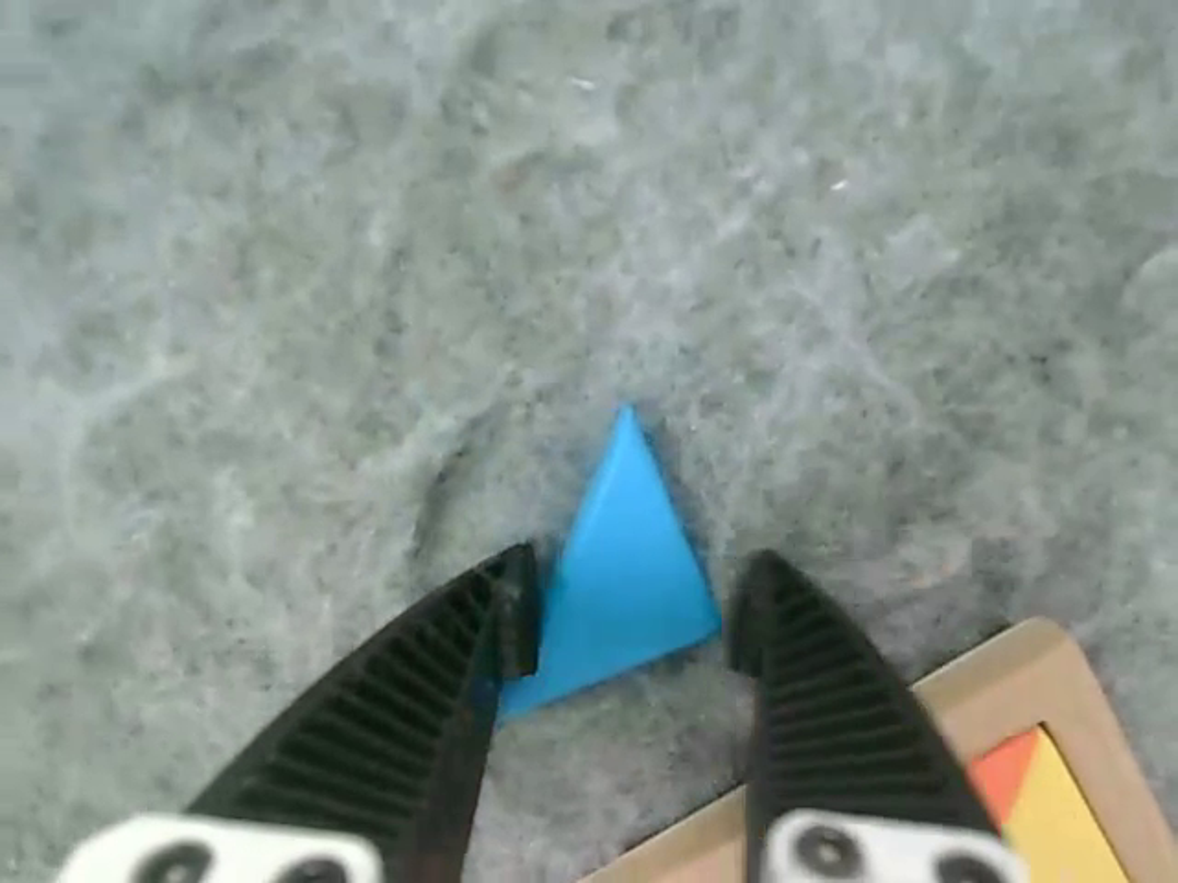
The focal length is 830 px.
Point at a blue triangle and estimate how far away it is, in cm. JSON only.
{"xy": [623, 552], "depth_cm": 11.7}
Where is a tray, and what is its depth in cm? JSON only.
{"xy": [1018, 666], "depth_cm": 12.6}
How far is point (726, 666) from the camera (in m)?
0.130
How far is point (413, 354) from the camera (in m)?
0.113
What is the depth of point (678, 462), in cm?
12.0
